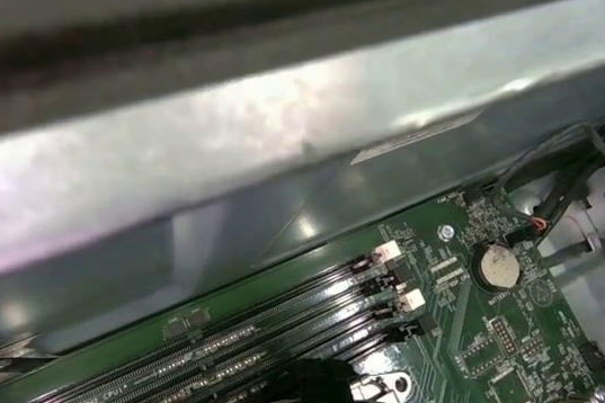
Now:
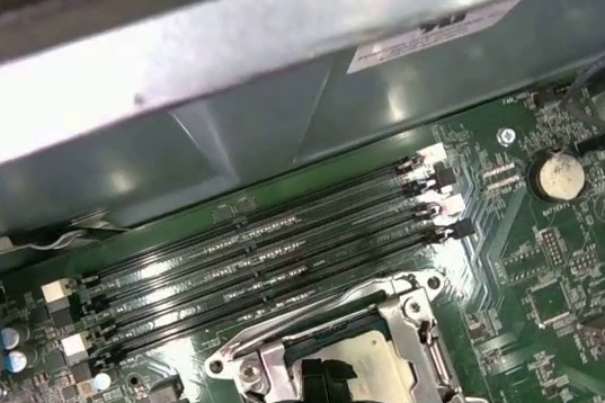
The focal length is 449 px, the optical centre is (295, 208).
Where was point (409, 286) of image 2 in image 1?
[378, 391]
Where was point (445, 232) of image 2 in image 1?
[408, 329]
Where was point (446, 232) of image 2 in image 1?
[409, 329]
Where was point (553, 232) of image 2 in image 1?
[501, 320]
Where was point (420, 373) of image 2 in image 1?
out of view
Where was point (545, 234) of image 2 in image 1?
[495, 323]
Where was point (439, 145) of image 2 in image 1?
[392, 243]
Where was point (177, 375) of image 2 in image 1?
out of view
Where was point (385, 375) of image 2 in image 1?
out of view
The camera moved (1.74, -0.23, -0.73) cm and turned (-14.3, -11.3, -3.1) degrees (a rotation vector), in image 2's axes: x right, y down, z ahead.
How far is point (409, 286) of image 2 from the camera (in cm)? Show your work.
In image 1: (378, 391)
Lens distortion: small
With the camera's turn undone = (378, 391) rotated by (14.3, 11.3, 3.1) degrees = (458, 282)
Disparity in x = 458 - 409 = 49 px
Pixels from centre = 458 - 295 = 163 px
Depth = (focal length · move right - pixels from centre · move ahead) / disparity = (449 · 1.74 - 163 · (-0.73)) / 49 = (781.26 - (-118.99)) / 49 = 900.25 / 49 = 18.4 cm
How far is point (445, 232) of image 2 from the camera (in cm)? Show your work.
In image 1: (408, 329)
Lens distortion: small
With the camera's turn undone = (408, 329) rotated by (14.3, 11.3, 3.1) degrees = (498, 227)
Disparity in x = 498 - 445 = 53 px
Pixels from centre = 498 - 295 = 203 px
Depth = (focal length · move right - pixels from centre · move ahead) / disparity = (449 · 1.74 - 203 · (-0.73)) / 53 = (781.26 - (-148.19)) / 53 = 929.45 / 53 = 17.5 cm
